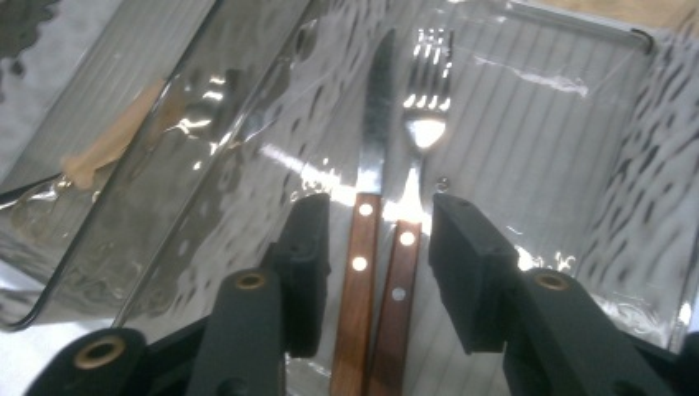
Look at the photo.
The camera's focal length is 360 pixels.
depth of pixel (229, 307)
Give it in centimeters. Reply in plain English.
From the viewpoint of this photo, pixel (229, 307) is 6.4 centimeters away.
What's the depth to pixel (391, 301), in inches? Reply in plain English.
The distance from the camera to pixel (391, 301) is 6.9 inches.
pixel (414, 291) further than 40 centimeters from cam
No.
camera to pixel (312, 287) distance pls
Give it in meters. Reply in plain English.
Along the camera's viewing axis, pixel (312, 287) is 0.075 meters out.
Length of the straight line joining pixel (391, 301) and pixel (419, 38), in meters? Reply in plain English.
Taking depth into account, pixel (391, 301) and pixel (419, 38) are 0.155 meters apart.
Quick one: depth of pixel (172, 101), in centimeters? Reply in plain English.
Pixel (172, 101) sits 14.7 centimeters from the camera.
